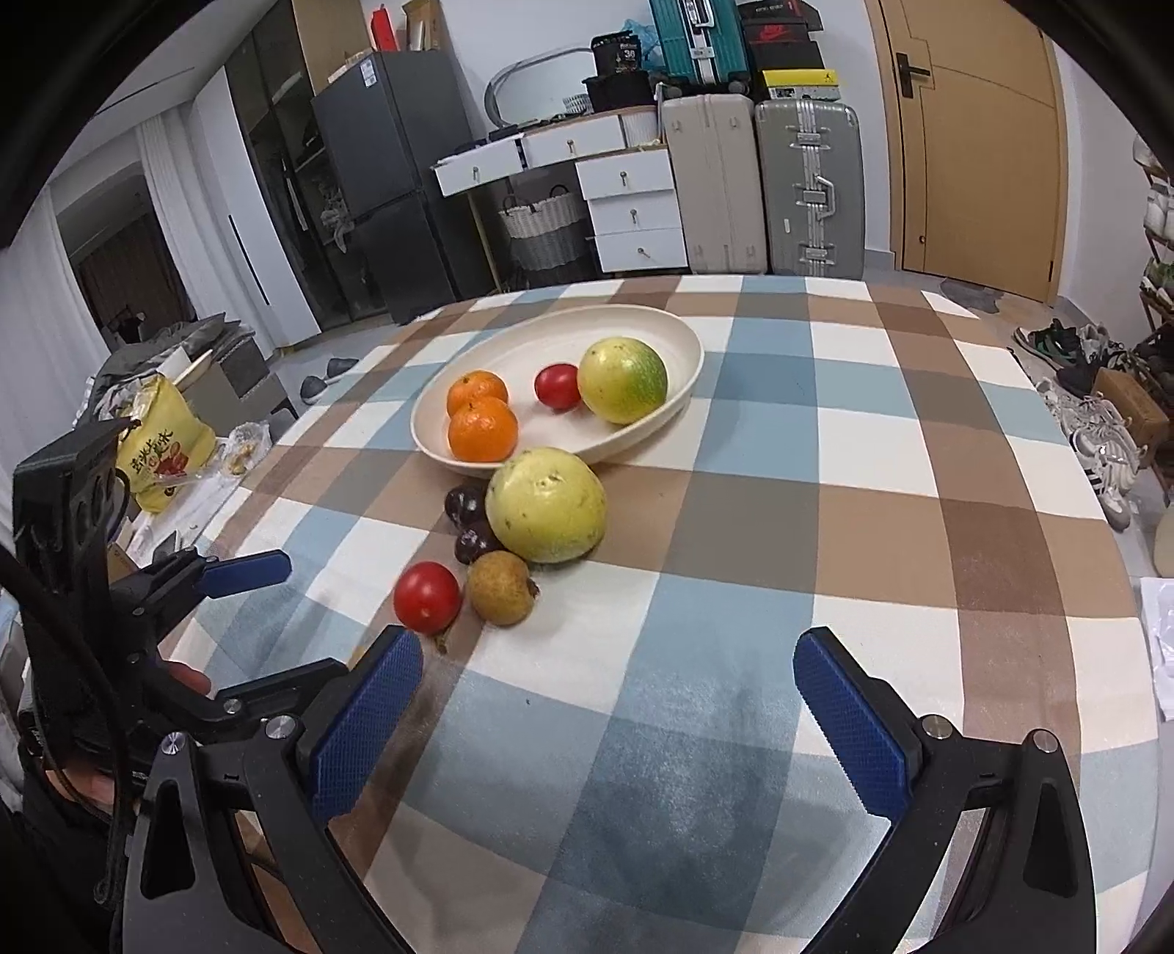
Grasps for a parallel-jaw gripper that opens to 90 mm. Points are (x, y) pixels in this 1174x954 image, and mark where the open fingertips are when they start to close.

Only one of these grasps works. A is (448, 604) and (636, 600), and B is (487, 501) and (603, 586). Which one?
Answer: B

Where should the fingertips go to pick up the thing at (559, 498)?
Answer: [[461, 549], [641, 533]]

